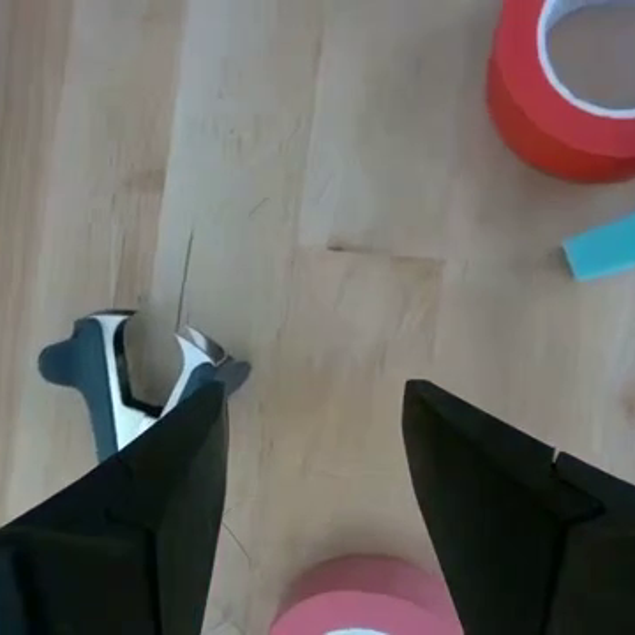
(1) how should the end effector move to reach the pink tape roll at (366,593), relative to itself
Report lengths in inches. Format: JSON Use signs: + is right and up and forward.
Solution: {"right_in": 0.5, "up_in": -2.4, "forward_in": 0.6}
